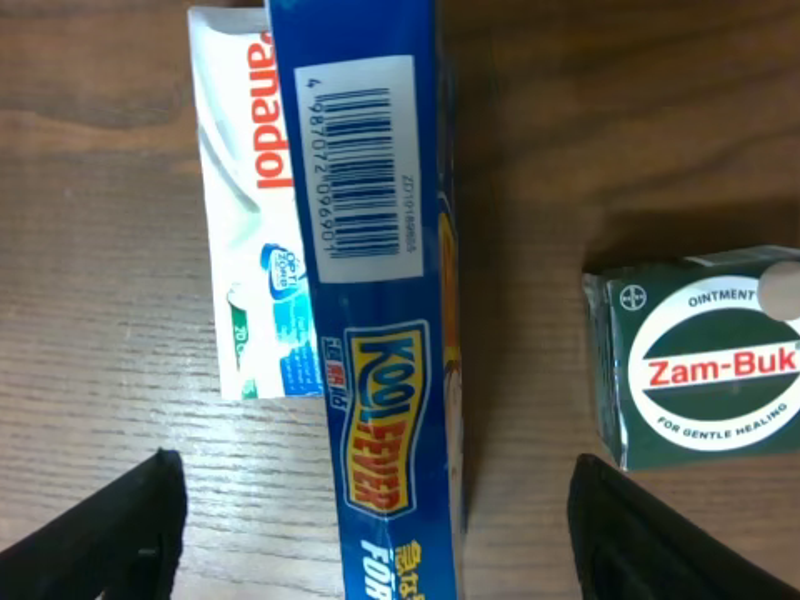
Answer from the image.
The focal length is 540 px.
Query: the blue Kool Fever box at 382,250 less than 20 mm from the end effector fingertips
A) No B) Yes
Result: A
Query: What is the forward (approach-axis) distance from the jaw tips to the white Panadol box at 245,217?
A) 158 mm B) 85 mm
Result: B
Query: How far forward, along the gripper's axis, is the green Zam-Buk box at 707,360 from the tips of the jaws?
A) 271 mm B) 69 mm C) 537 mm D) 137 mm
Result: B
Query: Verify: TCP axis passes within 40 mm of the green Zam-Buk box at 707,360.
A) Yes B) No
Result: B
